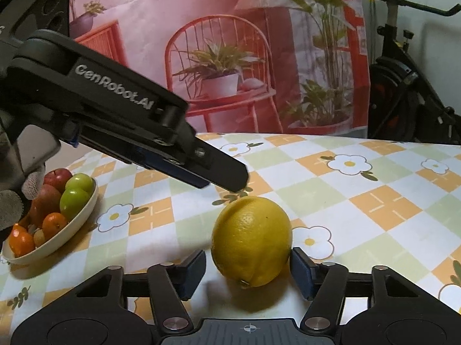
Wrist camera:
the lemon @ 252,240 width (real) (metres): 0.047
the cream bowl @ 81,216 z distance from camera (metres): 0.241
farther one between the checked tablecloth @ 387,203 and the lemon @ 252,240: checked tablecloth
